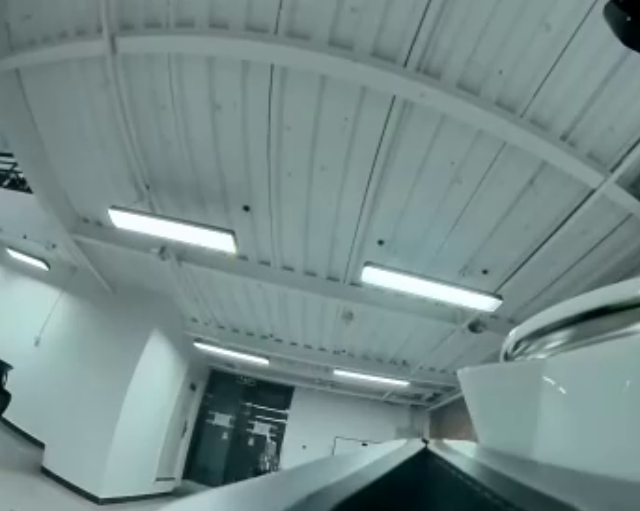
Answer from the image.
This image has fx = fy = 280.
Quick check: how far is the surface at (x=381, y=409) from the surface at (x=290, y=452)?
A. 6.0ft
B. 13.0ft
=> A. 6.0ft
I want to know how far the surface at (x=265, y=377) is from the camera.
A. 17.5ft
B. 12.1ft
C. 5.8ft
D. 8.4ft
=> A. 17.5ft
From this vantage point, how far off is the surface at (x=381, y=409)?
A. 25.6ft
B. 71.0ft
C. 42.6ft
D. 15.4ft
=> D. 15.4ft
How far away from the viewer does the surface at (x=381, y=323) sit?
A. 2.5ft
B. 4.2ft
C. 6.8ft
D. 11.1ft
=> D. 11.1ft
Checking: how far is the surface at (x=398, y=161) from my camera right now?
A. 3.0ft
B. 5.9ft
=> B. 5.9ft
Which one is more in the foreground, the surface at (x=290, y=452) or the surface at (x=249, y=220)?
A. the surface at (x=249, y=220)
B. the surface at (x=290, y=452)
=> A. the surface at (x=249, y=220)
